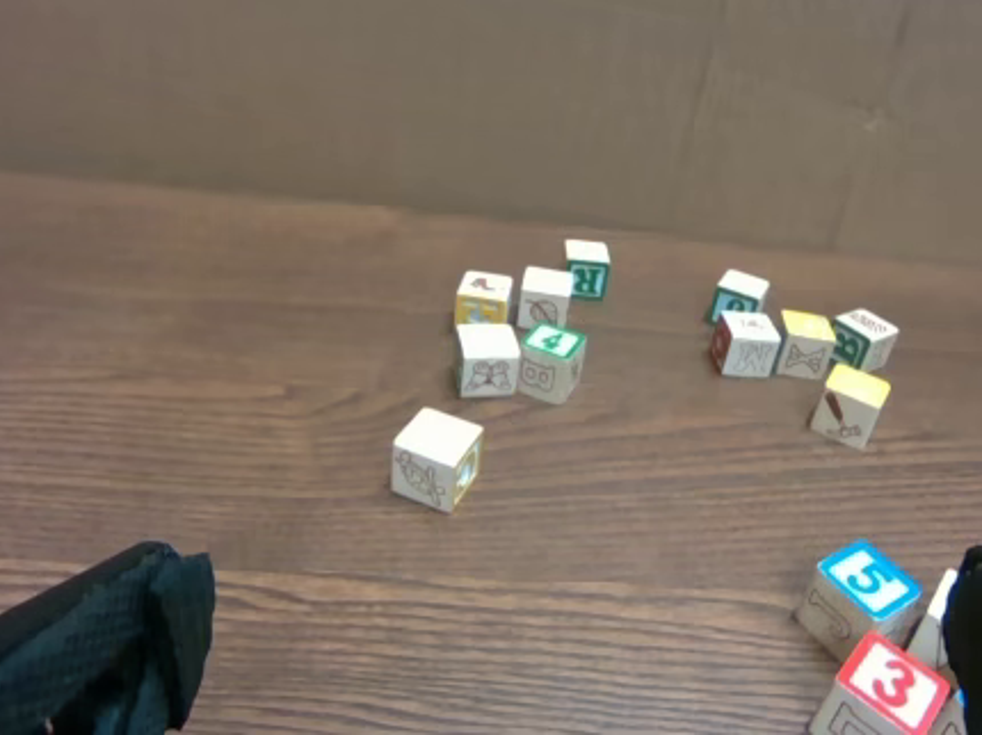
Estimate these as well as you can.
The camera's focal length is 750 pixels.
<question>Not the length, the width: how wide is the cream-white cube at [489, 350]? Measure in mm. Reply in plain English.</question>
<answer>The cream-white cube at [489, 350] has a width of 31 mm.</answer>
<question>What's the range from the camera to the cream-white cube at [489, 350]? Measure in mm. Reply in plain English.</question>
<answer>Along the camera's viewing axis, the cream-white cube at [489, 350] is 392 mm out.</answer>
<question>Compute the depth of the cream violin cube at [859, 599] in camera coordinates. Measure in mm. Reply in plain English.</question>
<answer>The depth at the cream violin cube at [859, 599] is 278 mm.</answer>
